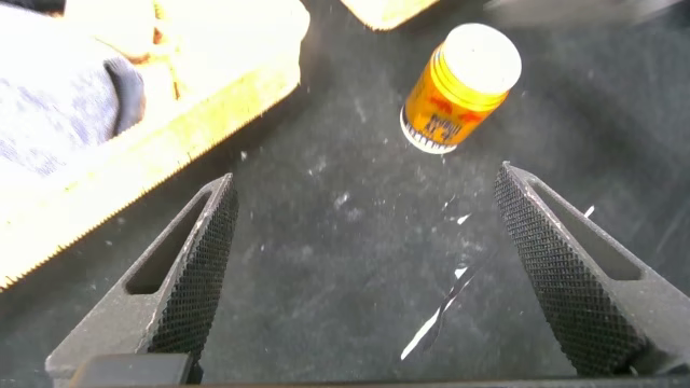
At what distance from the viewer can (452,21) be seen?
389 millimetres

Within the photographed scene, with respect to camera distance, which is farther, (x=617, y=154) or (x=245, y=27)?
(x=617, y=154)

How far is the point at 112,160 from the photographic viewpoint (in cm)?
21.1

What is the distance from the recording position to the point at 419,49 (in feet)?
1.20

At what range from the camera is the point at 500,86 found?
246mm

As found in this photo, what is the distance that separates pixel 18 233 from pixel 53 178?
4.2 cm

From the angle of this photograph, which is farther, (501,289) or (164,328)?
(501,289)

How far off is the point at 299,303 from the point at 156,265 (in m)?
0.18

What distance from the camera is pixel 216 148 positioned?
0.29m

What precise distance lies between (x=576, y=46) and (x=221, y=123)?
16.25 inches

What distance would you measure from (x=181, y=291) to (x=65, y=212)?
193mm

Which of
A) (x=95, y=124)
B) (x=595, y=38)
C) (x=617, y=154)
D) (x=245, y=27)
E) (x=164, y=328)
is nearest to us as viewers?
(x=164, y=328)

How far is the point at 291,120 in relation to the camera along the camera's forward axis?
0.31 meters

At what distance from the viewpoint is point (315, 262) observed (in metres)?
0.27

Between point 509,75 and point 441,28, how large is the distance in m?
0.16

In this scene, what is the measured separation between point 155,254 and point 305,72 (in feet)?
0.91

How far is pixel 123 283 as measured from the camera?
0.257ft

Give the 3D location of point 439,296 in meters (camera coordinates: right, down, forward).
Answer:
(0.080, 0.083, 0.276)

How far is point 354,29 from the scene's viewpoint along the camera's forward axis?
36.1cm

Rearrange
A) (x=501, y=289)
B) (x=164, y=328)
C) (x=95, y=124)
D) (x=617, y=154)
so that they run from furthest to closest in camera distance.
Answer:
(x=617, y=154), (x=501, y=289), (x=95, y=124), (x=164, y=328)

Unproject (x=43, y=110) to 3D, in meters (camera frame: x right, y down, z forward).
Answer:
(-0.184, -0.051, 0.215)

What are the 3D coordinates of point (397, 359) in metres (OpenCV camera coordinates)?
(0.043, 0.122, 0.253)

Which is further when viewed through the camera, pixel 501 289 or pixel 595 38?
pixel 595 38
